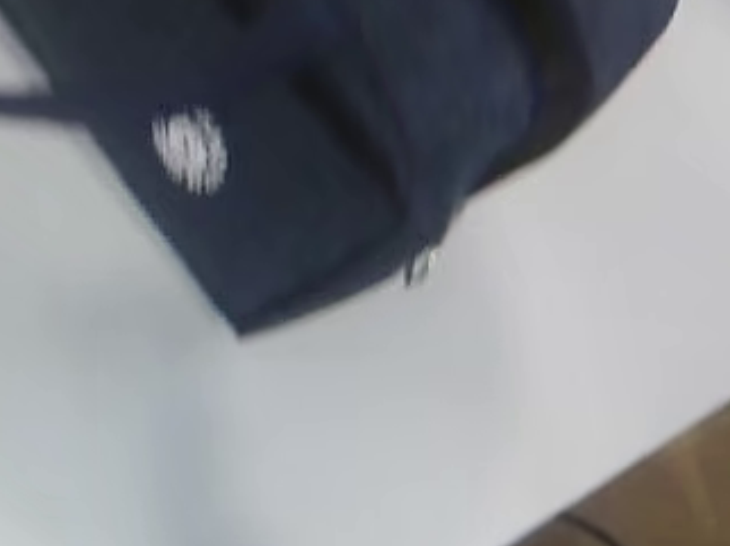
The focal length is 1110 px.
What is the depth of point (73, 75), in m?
0.40
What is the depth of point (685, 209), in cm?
53.6
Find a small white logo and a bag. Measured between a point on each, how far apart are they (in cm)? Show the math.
Small white logo: pixel (187, 137), depth ≈ 37.5 cm
Bag: pixel (302, 66), depth ≈ 32.6 cm
Difference across the image ≈ 4.2 cm
Depth difference = 37.5 - 32.6 = 4.9 cm
Total distance = √(difference across the image² + depth difference²) = √(4.2² + 4.9²) = 6.5 cm
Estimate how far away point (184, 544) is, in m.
0.42
